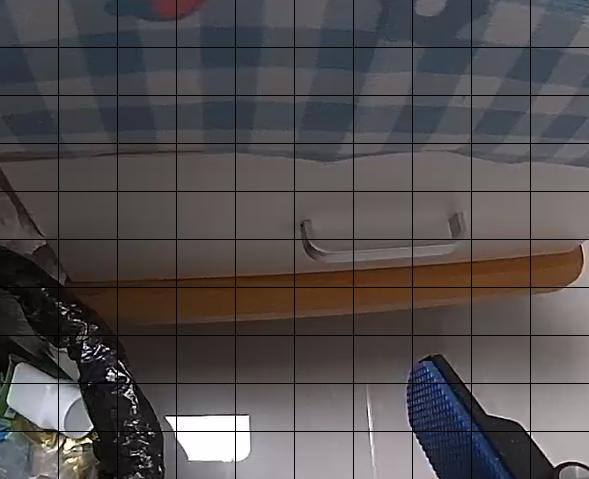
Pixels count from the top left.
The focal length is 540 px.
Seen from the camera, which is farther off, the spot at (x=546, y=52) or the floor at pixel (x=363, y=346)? The floor at pixel (x=363, y=346)
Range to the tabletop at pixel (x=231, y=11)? 11.8 cm
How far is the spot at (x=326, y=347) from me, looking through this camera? 53.8 cm
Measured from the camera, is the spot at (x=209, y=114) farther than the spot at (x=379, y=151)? No
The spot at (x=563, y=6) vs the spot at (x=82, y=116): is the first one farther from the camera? No
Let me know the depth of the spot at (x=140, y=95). 14.0 cm
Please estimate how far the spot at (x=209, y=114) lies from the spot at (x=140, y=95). 2.2 cm
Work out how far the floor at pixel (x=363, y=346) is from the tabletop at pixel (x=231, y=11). 46.3 cm
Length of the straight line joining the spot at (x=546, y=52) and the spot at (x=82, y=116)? 13.7 cm
